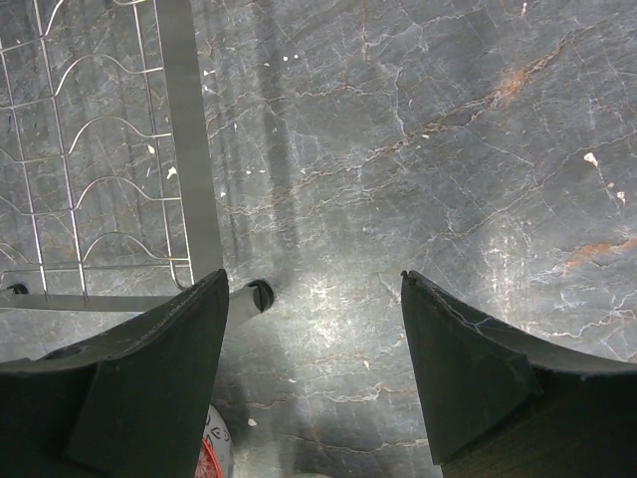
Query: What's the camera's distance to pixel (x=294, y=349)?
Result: Around 279 millimetres
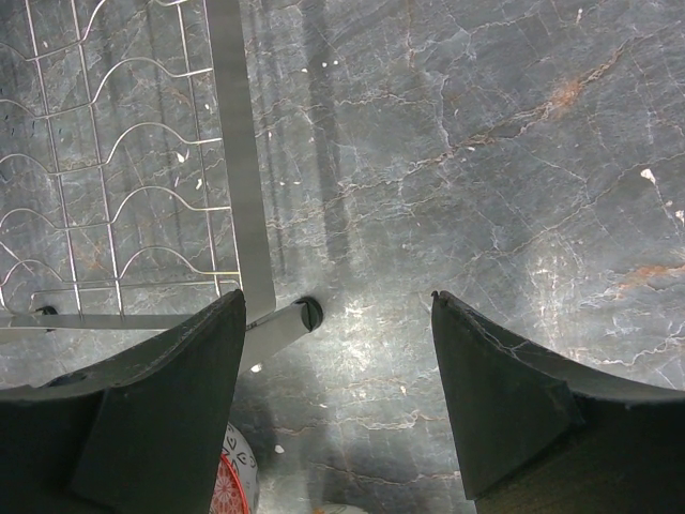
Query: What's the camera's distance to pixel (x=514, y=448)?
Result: Around 81 millimetres
